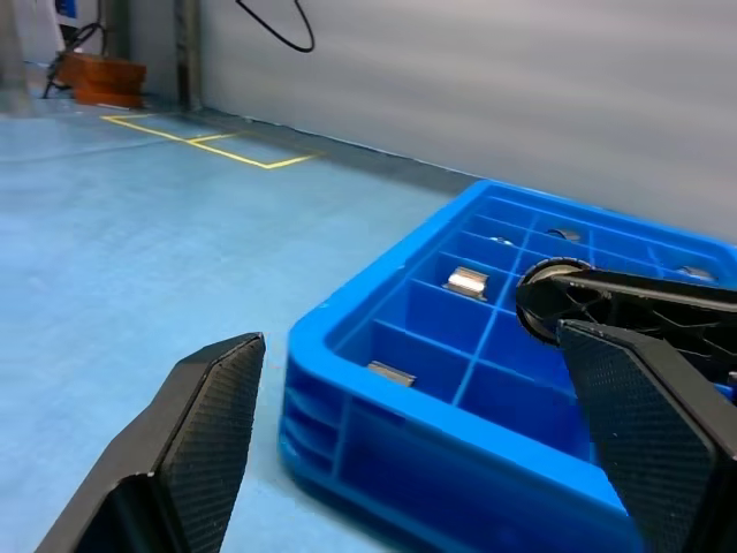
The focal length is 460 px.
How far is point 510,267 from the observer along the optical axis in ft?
1.078

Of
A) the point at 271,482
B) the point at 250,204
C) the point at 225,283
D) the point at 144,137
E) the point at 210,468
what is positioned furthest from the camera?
the point at 144,137

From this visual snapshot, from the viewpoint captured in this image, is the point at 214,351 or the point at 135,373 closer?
the point at 214,351

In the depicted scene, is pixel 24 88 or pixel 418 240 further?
pixel 24 88

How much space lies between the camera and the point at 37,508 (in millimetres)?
150

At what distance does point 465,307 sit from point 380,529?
4.79 inches

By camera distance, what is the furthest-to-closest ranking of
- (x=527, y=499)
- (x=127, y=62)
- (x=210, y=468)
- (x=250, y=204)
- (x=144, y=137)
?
(x=127, y=62), (x=144, y=137), (x=250, y=204), (x=527, y=499), (x=210, y=468)

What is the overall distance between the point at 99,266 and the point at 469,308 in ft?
0.770

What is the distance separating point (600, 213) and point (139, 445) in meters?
0.415

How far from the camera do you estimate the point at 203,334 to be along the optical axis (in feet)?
0.811

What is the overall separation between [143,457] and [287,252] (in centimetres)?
30.1

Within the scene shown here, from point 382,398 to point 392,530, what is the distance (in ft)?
0.200

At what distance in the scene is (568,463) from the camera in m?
0.127

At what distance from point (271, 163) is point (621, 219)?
40.7 cm

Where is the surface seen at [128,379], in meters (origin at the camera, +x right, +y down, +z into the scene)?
(-0.113, 0.046, 0.208)

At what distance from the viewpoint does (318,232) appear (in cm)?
40.3

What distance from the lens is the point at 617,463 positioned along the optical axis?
8.1cm

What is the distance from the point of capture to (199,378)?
77mm

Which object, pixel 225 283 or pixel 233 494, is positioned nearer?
pixel 233 494

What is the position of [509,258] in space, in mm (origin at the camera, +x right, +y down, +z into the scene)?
(101, -16, 330)

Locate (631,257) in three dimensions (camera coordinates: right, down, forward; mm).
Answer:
(218, -19, 377)

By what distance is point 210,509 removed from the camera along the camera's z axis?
7.2 centimetres

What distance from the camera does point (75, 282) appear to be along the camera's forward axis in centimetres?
27.0
